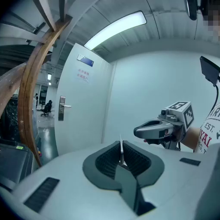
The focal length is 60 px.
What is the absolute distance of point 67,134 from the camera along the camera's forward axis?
0.930 metres

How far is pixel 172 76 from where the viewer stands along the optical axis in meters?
0.602

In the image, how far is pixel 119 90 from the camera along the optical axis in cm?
118.9

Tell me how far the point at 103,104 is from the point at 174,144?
4.129ft

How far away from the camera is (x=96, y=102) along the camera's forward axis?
1.215m

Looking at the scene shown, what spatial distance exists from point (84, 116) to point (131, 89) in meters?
0.915

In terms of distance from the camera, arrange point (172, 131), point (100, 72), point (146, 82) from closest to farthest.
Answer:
point (172, 131)
point (146, 82)
point (100, 72)

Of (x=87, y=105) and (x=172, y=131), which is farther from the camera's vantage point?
(x=87, y=105)

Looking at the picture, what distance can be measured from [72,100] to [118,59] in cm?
126.1

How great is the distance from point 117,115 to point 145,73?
89.5 centimetres

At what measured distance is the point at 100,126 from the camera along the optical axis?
133.9 centimetres

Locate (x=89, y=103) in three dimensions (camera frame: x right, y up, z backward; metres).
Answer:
(-0.361, 0.107, -1.120)

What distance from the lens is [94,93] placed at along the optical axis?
45.33 inches

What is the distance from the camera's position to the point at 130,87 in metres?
1.043

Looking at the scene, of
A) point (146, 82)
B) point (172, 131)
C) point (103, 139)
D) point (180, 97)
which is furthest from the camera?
point (103, 139)

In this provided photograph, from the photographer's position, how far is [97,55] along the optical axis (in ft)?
3.361

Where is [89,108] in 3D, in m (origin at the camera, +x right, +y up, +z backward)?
(-0.365, 0.026, -1.136)

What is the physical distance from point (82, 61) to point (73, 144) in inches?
54.62

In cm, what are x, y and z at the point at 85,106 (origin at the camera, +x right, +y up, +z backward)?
(-41.5, 6.1, -108.1)

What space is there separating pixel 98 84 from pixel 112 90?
30.3 cm

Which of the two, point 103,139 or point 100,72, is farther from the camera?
point 103,139

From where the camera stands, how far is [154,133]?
0.449ft

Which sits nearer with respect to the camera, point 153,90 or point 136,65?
point 153,90
